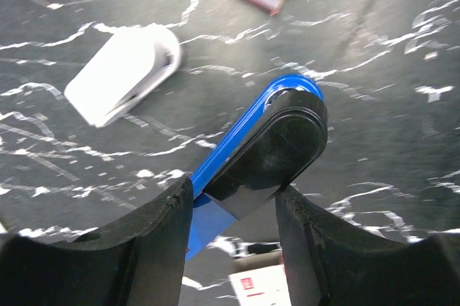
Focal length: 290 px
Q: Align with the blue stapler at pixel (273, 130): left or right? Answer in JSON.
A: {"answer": "right"}
